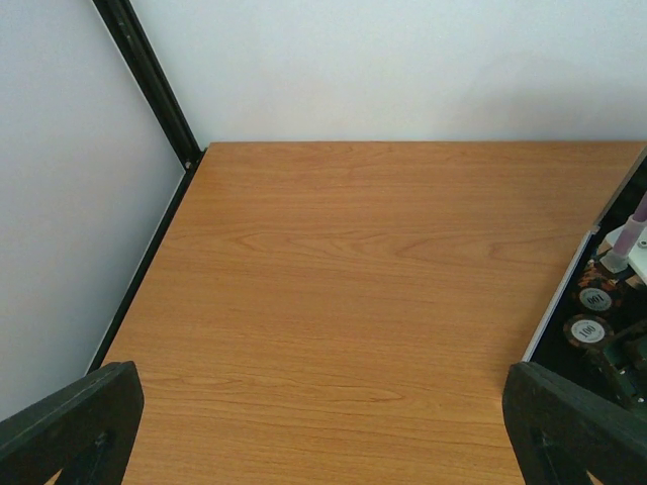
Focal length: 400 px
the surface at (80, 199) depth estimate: 18 in
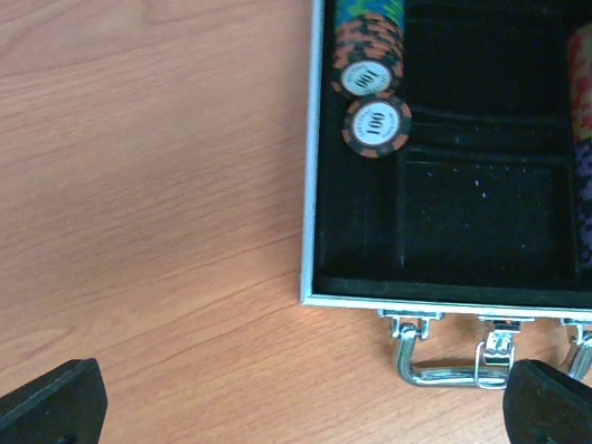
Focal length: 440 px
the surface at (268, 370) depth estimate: 9 in
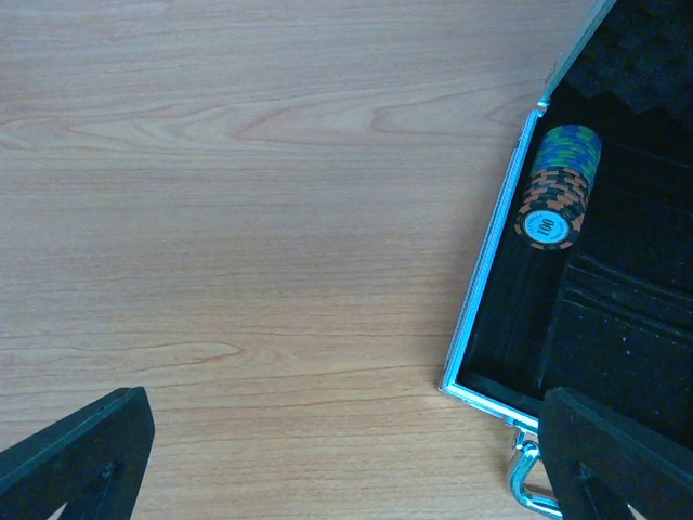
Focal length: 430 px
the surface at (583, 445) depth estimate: 3 in
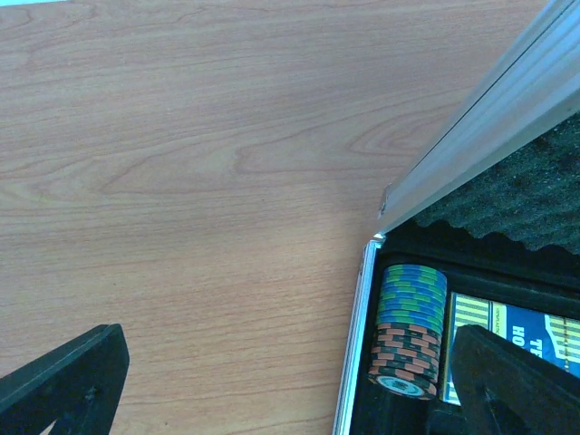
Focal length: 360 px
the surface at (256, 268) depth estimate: 10 in
